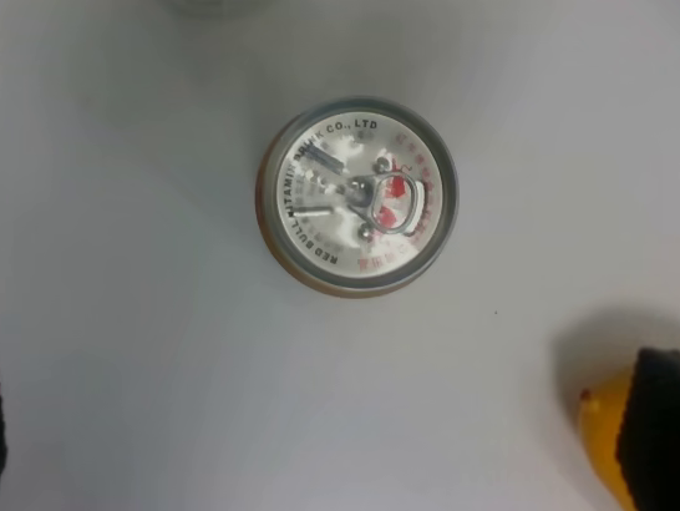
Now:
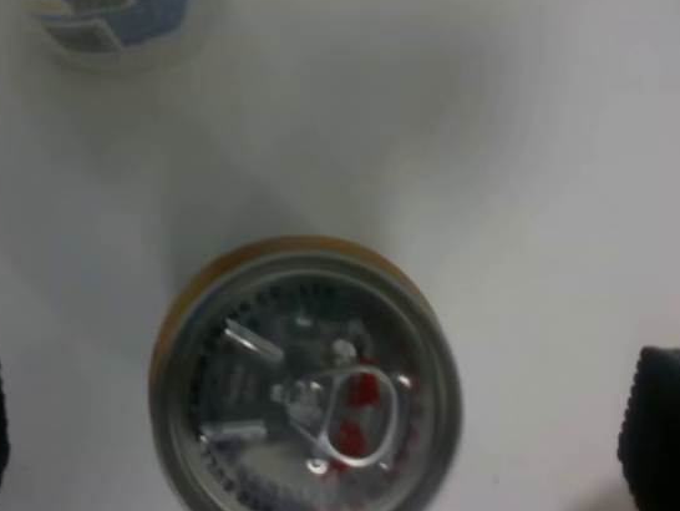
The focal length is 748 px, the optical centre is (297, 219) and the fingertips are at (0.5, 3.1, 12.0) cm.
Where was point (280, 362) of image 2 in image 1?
[341, 170]
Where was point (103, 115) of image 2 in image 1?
[207, 47]
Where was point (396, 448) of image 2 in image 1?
[416, 222]
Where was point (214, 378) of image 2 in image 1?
[299, 180]
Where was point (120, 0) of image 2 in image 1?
out of view
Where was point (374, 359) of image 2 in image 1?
[402, 168]
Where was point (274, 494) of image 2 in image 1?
[338, 250]
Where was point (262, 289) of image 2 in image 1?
[330, 123]
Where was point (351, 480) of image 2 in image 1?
[387, 242]
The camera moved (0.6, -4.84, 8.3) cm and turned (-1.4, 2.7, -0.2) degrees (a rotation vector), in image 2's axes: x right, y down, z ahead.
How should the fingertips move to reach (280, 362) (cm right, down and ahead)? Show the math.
In image 1: (341, 170)
Lens distortion: small
With the camera's turn undone = (341, 170) rotated by (1.4, -2.7, 0.2) degrees = (306, 152)
Disparity in y = 152 - 362 = -210 px
Pixels from centre = 152 - 219 = -67 px
Depth = (focal length * move down - pixels from centre * move ahead) / disparity = (748 * (-4.84) - (-67) * 8.3) / (-210) = (-3620.32 - (-556.1)) / (-210) = -3064.22 / (-210) = 14.6 cm
Right of the camera = (x - centre x) * depth / focal length = (280 - 297) * 14.6 / 748 = -0.3 cm
Down from the camera = (y - centre y) * depth / focal length = (362 - 219) * 14.6 / 748 = 2.8 cm
Offset = (right, down, depth) - fingertips = (-0.3, 2.8, 14.6) - (0.5, 3.1, 12.0) = (-0.8, -0.3, 2.6) cm
Between the fingers? no
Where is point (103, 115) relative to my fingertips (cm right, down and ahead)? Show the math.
In image 1: (207, 47)
Lens distortion: small
With the camera's turn undone = (207, 47) rotated by (1.4, -2.7, 0.2) degrees = (171, 26)
Disparity in y = 26 - 115 = -89 px
Pixels from centre = 26 - 219 = -193 px
Depth = (focal length * move down - pixels from centre * move ahead) / disparity = (748 * (-4.84) - (-193) * 8.3) / (-89) = (-3620.32 - (-1601.9)) / (-89) = -2018.42 / (-89) = 22.7 cm
Right of the camera = (x - centre x) * depth / focal length = (103 - 297) * 22.7 / 748 = -5.9 cm
Down from the camera = (y - centre y) * depth / focal length = (115 - 219) * 22.7 / 748 = -3.2 cm
Offset = (right, down, depth) - fingertips = (-5.9, -3.2, 22.7) - (0.5, 3.1, 12.0) = (-6.4, -6.3, 10.7) cm
Between the fingers? no
